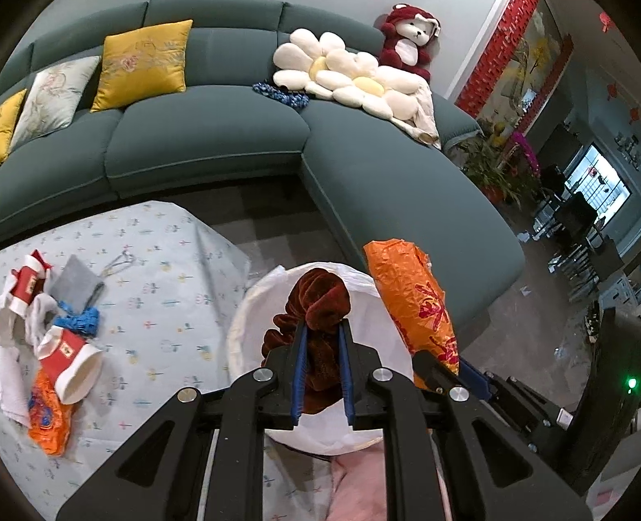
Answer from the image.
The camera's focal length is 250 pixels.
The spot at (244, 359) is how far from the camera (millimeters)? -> 245 mm
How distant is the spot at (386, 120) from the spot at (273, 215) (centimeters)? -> 66.9 cm
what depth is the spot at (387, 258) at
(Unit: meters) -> 0.177 m
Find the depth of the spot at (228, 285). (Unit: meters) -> 0.443 m
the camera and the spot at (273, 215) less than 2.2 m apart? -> yes
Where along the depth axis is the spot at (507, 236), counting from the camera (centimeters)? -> 79.1 cm
